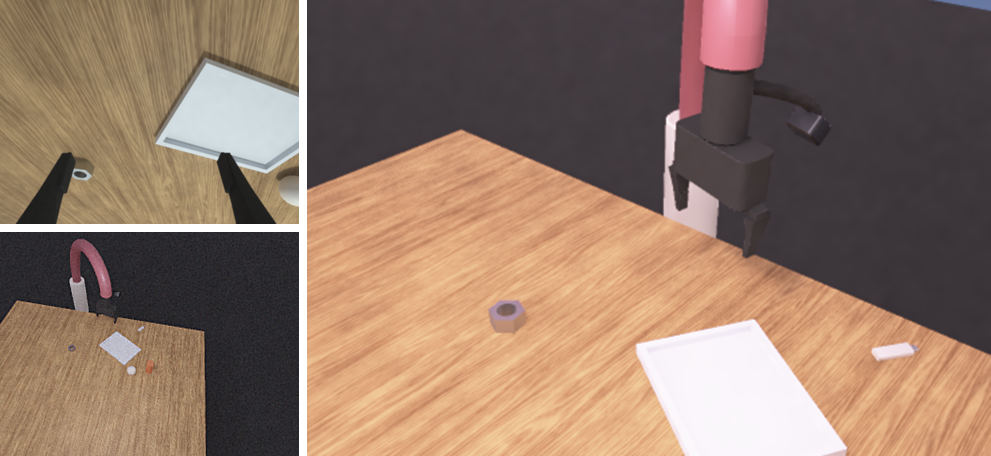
(1) Guess how far the tray at pixel x=245, y=118 is from the lens. Measure in meters. Tell me briefly.
Solution: 0.229 m or so.
(2) Where along the depth axis is the nut at pixel x=84, y=168, counting from the camera? Measure in meters. Tell me briefly.
Solution: The nut at pixel x=84, y=168 sits about 0.298 m away.
(3) Verify: the point at x=199, y=183 has smaller depth from the camera than the ball at pixel x=296, y=191.
Solution: Nope.
(4) Depth check: is the point at x=91, y=43 in front of the point at x=192, y=173 from the camera's point of view?
Solution: Yep.
